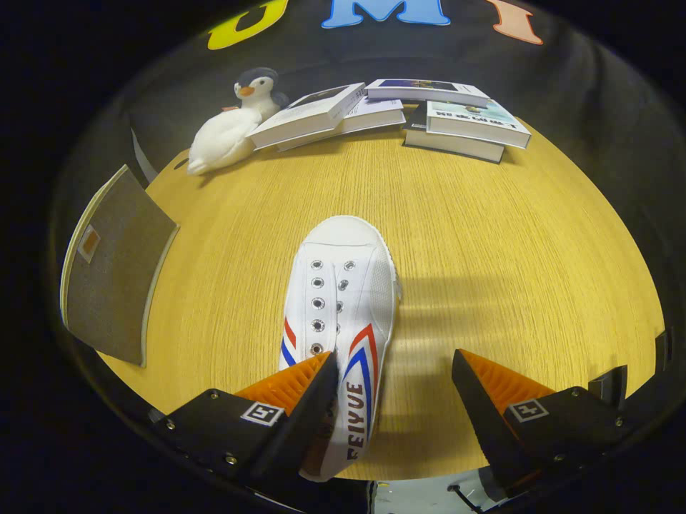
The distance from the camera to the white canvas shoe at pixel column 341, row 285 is 17.1 centimetres.
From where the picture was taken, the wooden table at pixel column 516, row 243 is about 21.5 centimetres away.
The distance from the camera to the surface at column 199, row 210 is 37.0 centimetres.
